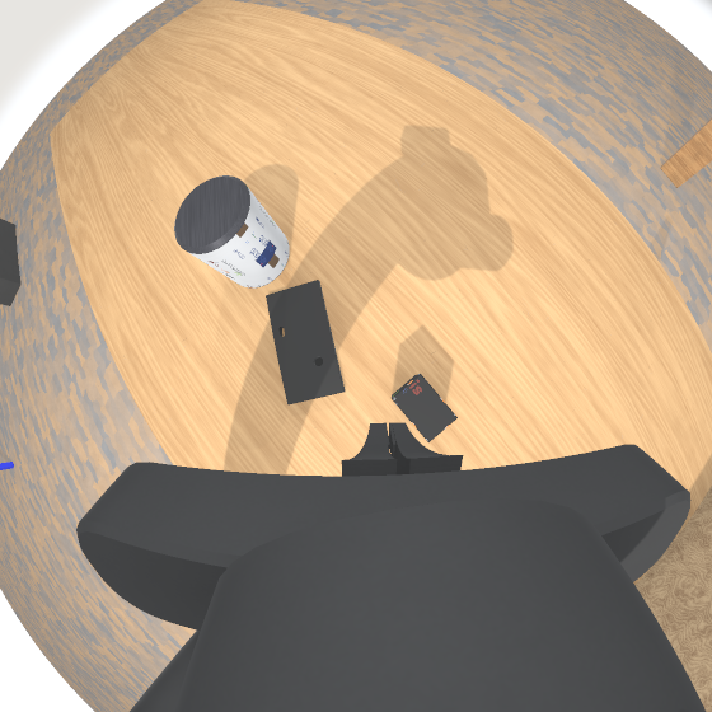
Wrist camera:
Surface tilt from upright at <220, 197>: 90°
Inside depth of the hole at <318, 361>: 0.006 m
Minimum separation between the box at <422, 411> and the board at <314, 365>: 0.044 m
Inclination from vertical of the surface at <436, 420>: 90°
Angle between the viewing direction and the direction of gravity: 8°
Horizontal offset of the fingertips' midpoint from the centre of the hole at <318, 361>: 0.079 m
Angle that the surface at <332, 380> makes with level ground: 1°
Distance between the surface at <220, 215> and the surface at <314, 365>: 0.160 m
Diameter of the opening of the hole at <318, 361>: 0.009 m
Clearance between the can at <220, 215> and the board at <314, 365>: 0.013 m
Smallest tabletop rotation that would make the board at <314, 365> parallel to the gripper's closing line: 77°
